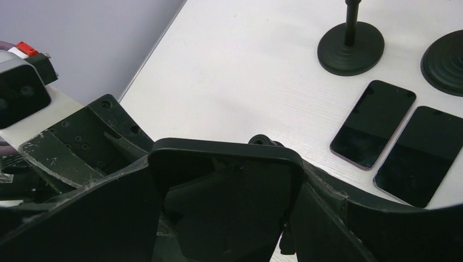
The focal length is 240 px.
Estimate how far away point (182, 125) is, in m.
0.536
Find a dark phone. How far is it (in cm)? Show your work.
Position in the image: (426, 148)
Edge pixels: (397, 197), (447, 113)
Size in the image = √((447 − 397)² + (197 − 113)²) = 98 px
Actual size ≈ 14.4 cm
Distance from the camera = focal length × actual size ÷ size in the image = 240 × 14.4 ÷ 98 = 35.3 cm
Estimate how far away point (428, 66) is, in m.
0.369
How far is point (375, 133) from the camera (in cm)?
37.0
